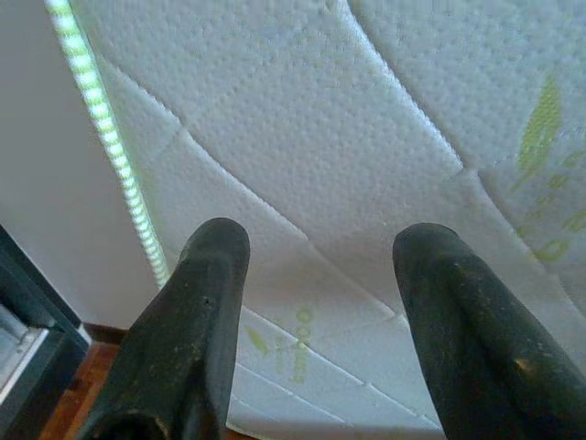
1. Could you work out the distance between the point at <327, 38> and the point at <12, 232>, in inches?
around 24 inches
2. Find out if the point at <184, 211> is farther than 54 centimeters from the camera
no
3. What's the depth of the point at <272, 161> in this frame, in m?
around 0.19 meters
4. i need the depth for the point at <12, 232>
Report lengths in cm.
around 54 centimeters
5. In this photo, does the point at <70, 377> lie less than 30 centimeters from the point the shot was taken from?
no
